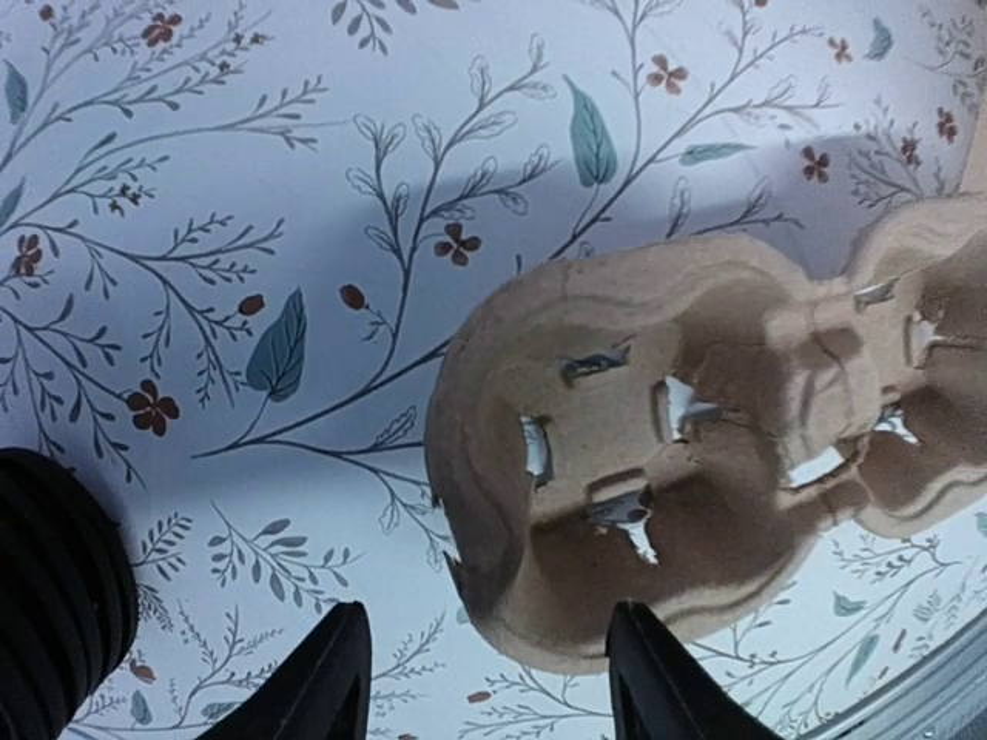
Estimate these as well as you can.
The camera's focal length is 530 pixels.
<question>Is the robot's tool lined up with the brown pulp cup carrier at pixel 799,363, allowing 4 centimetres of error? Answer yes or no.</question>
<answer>no</answer>
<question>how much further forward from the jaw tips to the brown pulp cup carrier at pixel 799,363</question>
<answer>approximately 0.044 metres</answer>
